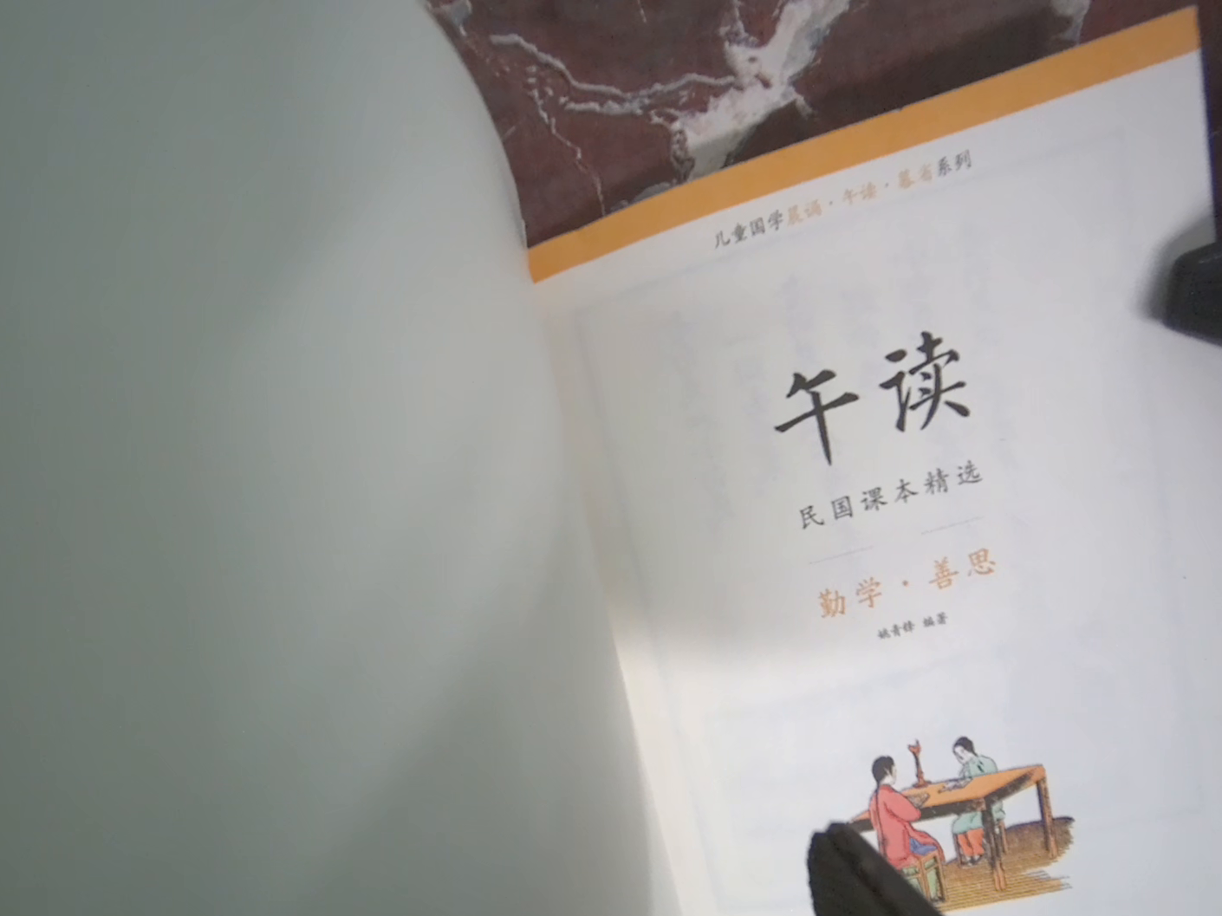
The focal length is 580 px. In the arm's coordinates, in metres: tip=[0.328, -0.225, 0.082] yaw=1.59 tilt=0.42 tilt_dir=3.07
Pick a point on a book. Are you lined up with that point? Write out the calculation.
Book: pixel (848, 460)
Where the gripper would land: (563, 698)
Error right in the image ≈ 0.077 m
Error up in the image ≈ 0.061 m
Image right, in the arm's axes = (cos(yaw), sin(yaw)) = (cos(1.59), sin(1.59)) = (-0.019, 1.000)
Image up, in the arm's axes = (-sin(yaw), cos(yaw)) = (-1.000, -0.019)
Move = error right × image right + error up × image up = 0.077 × (-0.019, 1.000) + 0.061 × (-1.000, -0.019) = (-0.062, 0.076) m
Target = tip + move = (0.328, -0.225) + (-0.062, 0.076) = (0.266, -0.149) m
Length of the move = √((-0.062)² + 0.076²) = 0.098 m
Lined up (within 0.02 m)? 0.098 ≥ 0.02, so no
